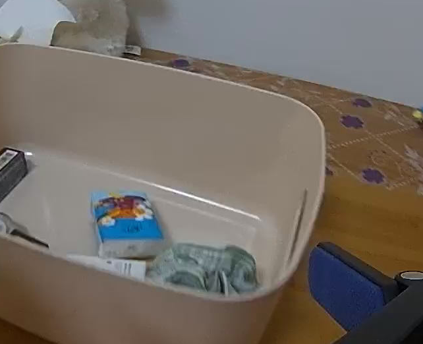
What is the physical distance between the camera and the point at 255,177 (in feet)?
1.367

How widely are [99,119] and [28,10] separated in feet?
0.570

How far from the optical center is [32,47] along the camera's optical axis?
405 millimetres

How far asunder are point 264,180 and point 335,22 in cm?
30.1

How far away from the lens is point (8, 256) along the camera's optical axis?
24.0 centimetres

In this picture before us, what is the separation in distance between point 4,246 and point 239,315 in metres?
0.122

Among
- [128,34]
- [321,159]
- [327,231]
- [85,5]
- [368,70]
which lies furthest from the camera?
[128,34]

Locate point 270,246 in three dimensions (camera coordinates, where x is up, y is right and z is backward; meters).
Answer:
(-0.062, 0.050, -0.404)

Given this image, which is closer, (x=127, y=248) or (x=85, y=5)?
(x=127, y=248)

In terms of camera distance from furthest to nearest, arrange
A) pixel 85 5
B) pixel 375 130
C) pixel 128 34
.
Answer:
1. pixel 128 34
2. pixel 375 130
3. pixel 85 5

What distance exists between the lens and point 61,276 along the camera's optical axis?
0.235m

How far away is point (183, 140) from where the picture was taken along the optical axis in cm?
41.9

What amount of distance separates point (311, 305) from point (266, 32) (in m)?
0.395

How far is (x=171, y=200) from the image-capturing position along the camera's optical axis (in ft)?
1.444

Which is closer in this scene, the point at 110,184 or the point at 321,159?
the point at 321,159

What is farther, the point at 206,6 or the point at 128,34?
the point at 128,34

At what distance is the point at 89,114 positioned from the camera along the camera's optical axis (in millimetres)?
428

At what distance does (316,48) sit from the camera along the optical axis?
2.089 ft

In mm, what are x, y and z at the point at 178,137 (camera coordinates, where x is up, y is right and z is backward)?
(29, -28, -418)

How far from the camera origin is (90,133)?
43.9cm

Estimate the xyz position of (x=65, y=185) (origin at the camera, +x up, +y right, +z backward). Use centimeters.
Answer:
(-1.3, -13.3, -43.9)

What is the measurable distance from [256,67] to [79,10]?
0.866 feet

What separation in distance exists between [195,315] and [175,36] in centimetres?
52.0
